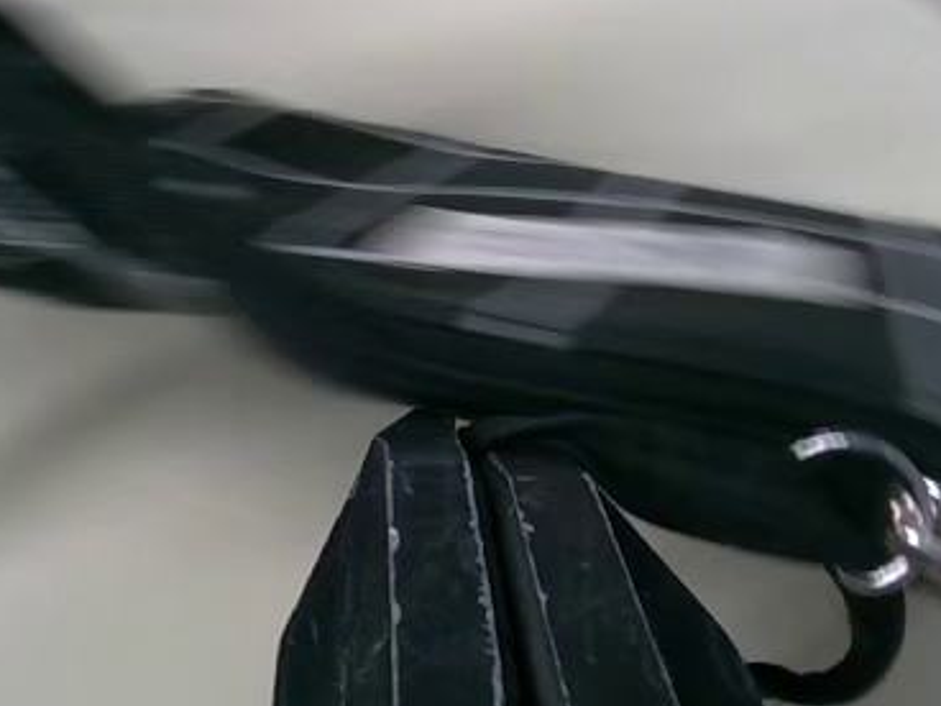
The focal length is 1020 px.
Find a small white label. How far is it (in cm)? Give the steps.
Position in the image: (574, 249)
Edges: (376, 230), (863, 271)
Span in pixels = √((863 - 376)² + (271 - 230)²) = 489 px
Physical span ≈ 5.2 cm
Depth = focal length · physical span / span in pixels = 1020 · 5.2 / 489 = 10.8 cm
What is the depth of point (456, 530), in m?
0.071
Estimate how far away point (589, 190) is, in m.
0.122
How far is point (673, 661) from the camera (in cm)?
6.3
